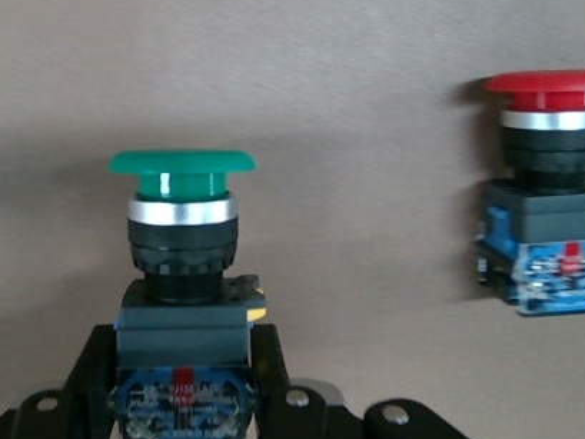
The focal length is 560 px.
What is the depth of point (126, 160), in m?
0.14
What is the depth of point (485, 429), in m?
0.20
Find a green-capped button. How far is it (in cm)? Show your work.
Pixel: (170, 175)
Endpoints: (182, 149), (184, 200)
Span in the image = sqrt((184 - 182)^2 + (200 - 149)^2) = 51 px
Actual span: about 1.3 cm
Distance = focal length * actual span / span in the image = 560 * 1.3 / 51 = 14.3 cm
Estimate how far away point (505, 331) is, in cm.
20.1
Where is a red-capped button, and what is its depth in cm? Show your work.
Pixel: (549, 89)
Endpoints: (557, 70), (557, 110)
Span in the image = 110 - 70 = 40 px
Actual span: about 1.2 cm
Distance = focal length * actual span / span in the image = 560 * 1.2 / 40 = 16.8 cm
